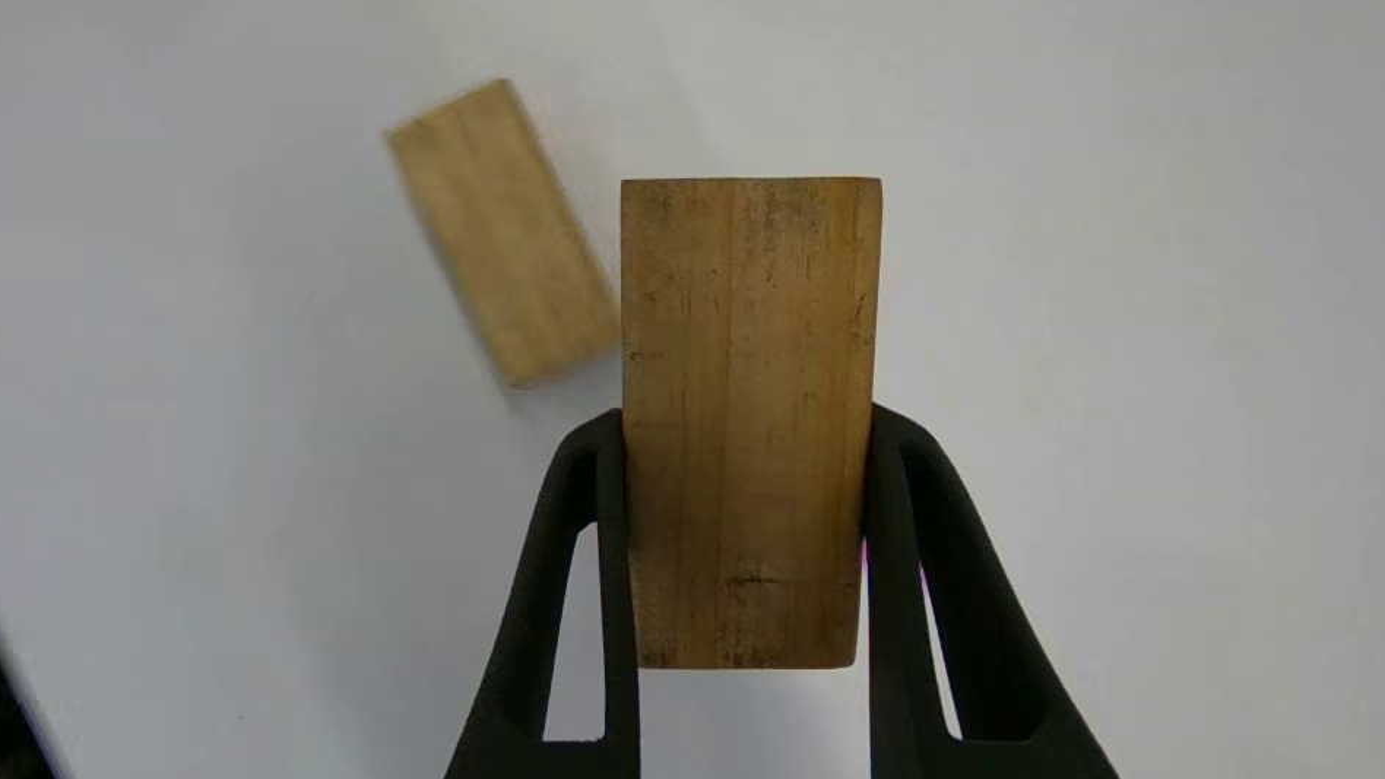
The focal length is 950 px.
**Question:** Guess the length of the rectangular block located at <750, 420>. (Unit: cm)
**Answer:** Probably 6.6 cm.

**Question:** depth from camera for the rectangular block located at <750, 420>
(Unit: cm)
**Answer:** The camera is 12.4 cm from the rectangular block located at <750, 420>.

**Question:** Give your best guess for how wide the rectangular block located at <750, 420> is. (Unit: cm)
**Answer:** Looks like 3.3 cm.

